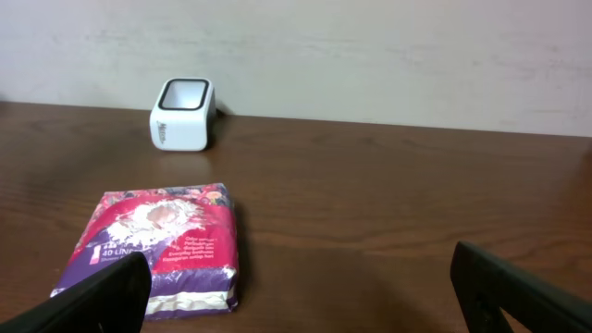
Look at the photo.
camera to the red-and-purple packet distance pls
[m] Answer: 0.254 m.
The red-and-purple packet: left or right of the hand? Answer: Left.
